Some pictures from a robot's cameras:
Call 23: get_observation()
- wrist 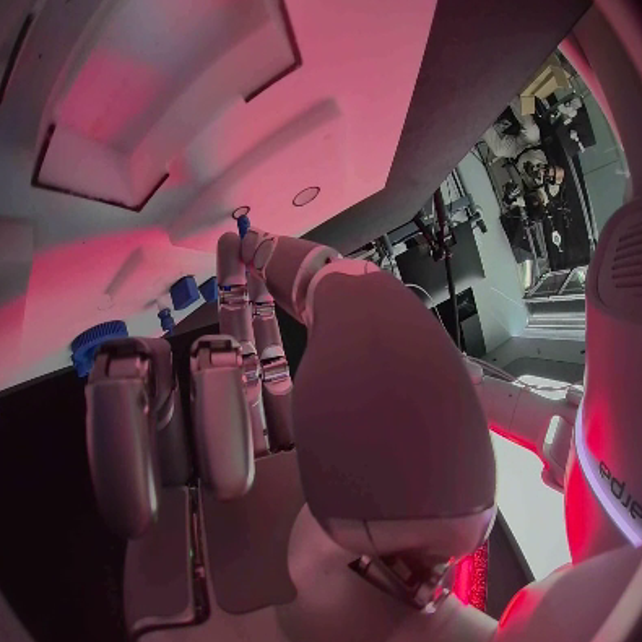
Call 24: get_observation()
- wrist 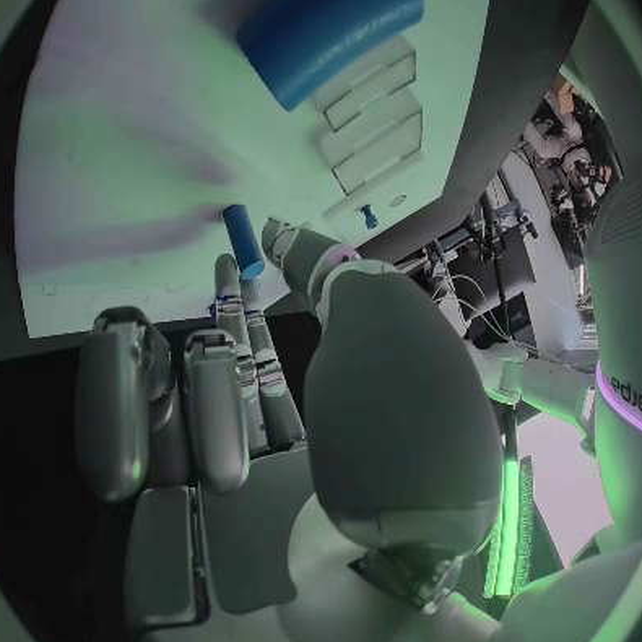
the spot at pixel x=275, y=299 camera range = 41.6 cm
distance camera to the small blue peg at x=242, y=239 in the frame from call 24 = 12.5 cm
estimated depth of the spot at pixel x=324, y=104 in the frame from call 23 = 8.5 cm
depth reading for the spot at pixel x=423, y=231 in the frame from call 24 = 48.3 cm
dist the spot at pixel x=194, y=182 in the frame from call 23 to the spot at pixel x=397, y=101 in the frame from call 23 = 11.9 cm
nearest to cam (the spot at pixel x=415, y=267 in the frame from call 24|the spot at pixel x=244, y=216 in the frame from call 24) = the spot at pixel x=244, y=216 in the frame from call 24
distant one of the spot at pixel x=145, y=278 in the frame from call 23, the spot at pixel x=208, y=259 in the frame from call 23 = the spot at pixel x=208, y=259 in the frame from call 23
